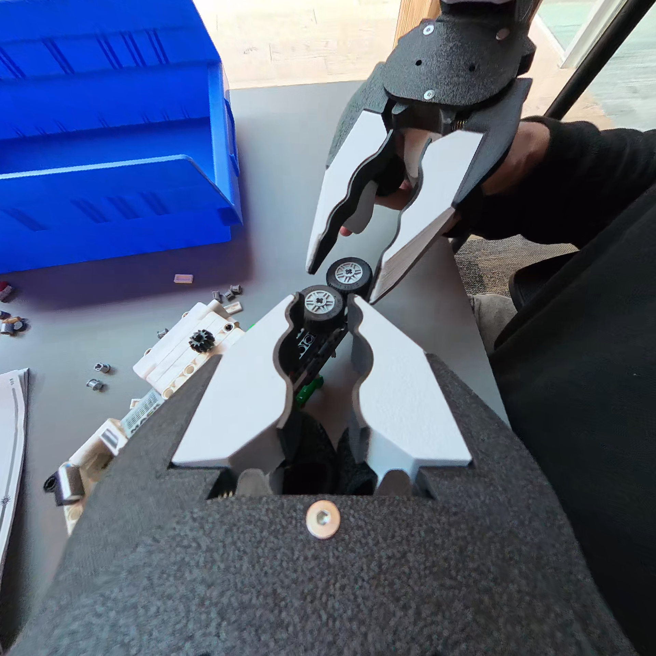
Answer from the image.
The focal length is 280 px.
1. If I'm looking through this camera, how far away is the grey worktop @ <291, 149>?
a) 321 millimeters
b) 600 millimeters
a)
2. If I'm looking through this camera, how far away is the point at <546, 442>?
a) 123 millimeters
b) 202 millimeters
b)
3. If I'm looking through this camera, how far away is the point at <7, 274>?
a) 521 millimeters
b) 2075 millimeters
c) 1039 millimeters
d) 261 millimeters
d)
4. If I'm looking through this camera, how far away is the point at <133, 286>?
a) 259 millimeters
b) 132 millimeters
a)
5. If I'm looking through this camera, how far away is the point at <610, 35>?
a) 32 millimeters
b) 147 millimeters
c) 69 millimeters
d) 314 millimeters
d)
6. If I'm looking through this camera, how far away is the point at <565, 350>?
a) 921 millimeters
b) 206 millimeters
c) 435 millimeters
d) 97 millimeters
b)
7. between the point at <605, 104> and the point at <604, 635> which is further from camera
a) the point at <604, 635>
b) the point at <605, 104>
b)
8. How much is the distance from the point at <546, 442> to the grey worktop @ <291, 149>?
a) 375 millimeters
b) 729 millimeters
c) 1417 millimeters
a)
